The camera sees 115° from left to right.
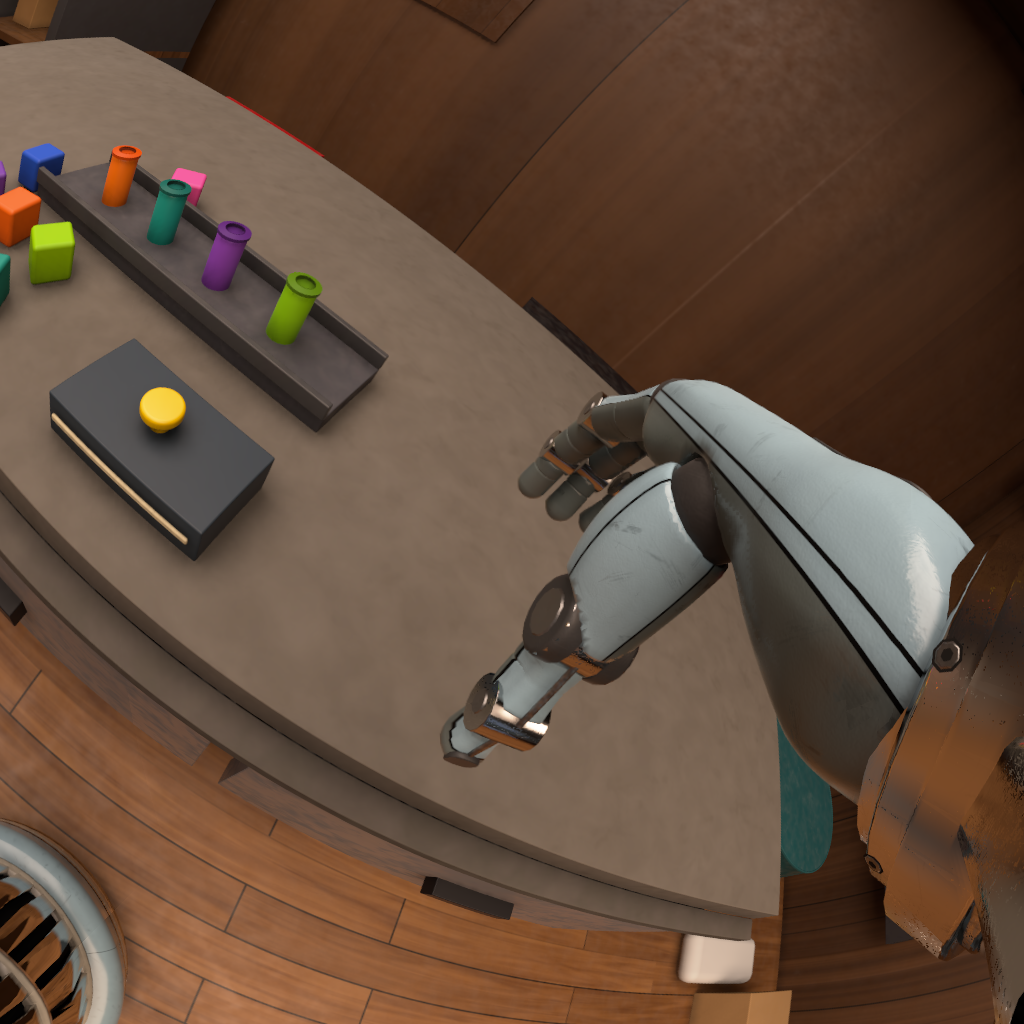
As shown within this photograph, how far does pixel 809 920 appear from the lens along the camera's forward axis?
61.12 inches

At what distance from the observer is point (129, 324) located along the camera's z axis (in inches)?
16.99

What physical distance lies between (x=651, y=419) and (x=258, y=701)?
0.374 m

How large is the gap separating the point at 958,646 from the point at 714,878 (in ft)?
2.406

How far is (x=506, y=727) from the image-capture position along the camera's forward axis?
13.0cm

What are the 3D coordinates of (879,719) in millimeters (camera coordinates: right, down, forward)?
(44, 25, 46)

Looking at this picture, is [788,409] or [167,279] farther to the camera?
[788,409]

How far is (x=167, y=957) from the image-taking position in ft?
1.870

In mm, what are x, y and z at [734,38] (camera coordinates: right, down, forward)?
(855, -1820, 1209)

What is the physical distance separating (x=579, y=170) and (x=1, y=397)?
2073mm

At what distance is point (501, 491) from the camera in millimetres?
693

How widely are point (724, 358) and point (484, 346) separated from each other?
1.614m

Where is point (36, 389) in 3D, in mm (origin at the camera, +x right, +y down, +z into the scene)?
(-457, -118, 326)

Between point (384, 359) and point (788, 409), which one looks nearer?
point (384, 359)

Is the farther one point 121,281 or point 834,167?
point 834,167

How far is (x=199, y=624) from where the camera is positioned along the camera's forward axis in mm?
352

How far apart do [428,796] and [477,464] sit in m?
0.433

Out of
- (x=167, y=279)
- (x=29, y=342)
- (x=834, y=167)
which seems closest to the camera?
(x=29, y=342)

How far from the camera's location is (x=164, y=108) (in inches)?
26.46

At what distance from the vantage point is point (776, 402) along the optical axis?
2137 mm

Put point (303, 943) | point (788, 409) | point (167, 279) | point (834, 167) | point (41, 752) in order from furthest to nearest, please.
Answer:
point (788, 409) → point (834, 167) → point (303, 943) → point (41, 752) → point (167, 279)

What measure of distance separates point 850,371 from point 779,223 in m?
0.763

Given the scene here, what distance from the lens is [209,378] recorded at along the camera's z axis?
0.476 m
